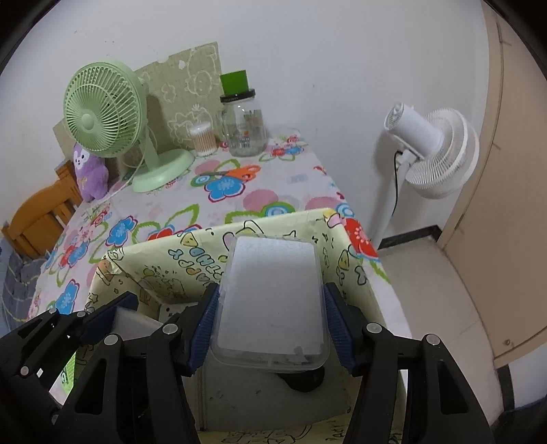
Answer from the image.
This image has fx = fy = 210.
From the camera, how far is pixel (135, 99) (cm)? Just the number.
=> 24
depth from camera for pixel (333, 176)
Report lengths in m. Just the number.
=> 0.66
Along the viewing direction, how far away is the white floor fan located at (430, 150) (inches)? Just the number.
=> 16
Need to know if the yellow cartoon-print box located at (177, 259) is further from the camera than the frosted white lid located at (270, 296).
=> Yes
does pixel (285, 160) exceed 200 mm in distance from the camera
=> Yes
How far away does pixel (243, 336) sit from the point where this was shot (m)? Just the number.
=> 0.09
